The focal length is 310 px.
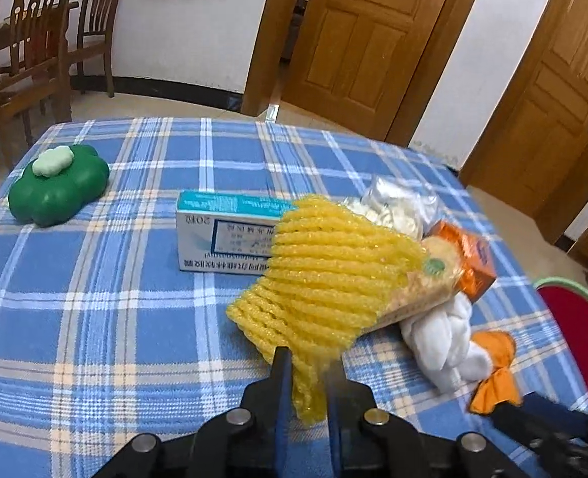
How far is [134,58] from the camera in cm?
160.3

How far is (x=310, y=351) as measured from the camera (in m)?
0.107

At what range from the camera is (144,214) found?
21.9cm

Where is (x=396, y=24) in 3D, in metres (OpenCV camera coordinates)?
(0.556, -1.265, 1.429)

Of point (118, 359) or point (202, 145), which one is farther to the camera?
point (202, 145)

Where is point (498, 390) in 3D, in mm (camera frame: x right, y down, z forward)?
(133, 95, 152)

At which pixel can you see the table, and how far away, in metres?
[62, 322], 0.143 metres

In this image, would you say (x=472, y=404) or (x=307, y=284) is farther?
(x=472, y=404)

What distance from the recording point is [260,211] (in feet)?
0.559

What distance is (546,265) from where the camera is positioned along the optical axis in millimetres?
1456

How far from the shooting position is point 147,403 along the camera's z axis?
0.127 meters

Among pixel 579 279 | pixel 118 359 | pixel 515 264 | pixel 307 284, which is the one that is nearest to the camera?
pixel 307 284

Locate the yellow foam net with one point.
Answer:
(321, 281)

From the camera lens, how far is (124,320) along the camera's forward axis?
15.5 centimetres

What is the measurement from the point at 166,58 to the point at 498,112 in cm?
195.1

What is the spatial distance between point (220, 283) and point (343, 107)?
1.938 metres

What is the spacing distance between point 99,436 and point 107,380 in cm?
3.1

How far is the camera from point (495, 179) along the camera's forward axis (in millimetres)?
1793

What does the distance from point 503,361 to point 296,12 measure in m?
2.322
